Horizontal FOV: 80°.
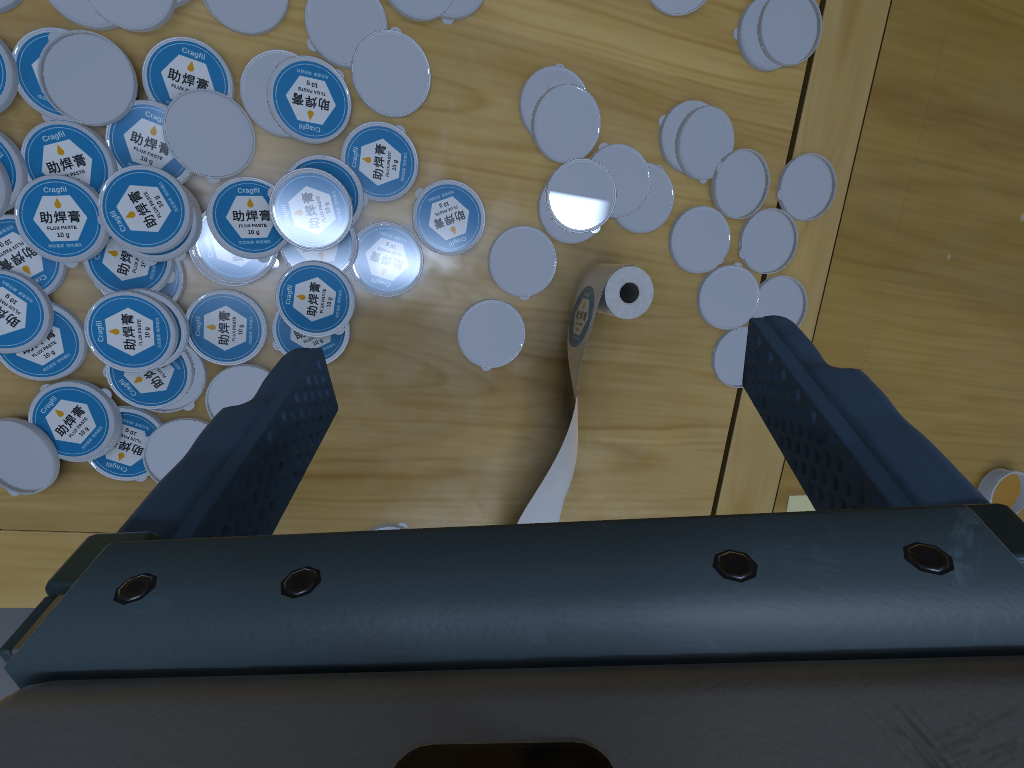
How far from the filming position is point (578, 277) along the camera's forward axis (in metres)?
0.484

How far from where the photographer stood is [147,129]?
0.388m

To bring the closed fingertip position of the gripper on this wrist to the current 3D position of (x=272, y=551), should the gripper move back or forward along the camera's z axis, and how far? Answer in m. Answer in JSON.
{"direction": "back", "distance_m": 0.086}

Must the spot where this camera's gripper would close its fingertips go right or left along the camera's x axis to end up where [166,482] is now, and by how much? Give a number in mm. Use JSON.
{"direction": "left", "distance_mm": 70}

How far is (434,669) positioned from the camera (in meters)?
0.063

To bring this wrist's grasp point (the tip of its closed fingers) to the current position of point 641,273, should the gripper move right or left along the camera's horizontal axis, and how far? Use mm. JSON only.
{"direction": "right", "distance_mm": 88}

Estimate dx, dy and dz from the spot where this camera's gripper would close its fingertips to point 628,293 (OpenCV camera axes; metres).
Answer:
(0.083, -0.063, 0.296)

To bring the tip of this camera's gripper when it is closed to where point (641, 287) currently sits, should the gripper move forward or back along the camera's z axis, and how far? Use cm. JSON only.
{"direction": "forward", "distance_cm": 27.9}

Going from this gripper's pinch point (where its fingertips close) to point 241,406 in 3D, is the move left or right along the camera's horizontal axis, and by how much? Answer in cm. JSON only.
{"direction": "left", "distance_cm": 6.6}

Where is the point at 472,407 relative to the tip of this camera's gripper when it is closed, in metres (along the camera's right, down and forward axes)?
(-0.037, 0.024, 0.322)

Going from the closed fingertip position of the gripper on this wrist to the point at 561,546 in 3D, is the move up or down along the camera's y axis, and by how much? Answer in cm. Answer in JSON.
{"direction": "down", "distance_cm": 2.5}

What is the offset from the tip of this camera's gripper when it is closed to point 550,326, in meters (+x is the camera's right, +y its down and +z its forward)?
(0.025, -0.041, 0.323)

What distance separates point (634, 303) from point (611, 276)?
0.089 feet

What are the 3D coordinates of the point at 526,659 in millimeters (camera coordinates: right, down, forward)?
(1, 28, 62)

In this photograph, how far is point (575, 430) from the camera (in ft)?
1.562

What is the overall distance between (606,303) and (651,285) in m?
0.037

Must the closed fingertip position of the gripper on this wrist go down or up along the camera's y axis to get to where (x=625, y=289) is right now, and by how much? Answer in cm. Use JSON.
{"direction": "up", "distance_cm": 6.7}

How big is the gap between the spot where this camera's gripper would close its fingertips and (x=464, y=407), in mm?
324

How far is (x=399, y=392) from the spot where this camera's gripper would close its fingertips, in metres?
0.320

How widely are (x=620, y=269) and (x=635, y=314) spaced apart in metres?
0.035
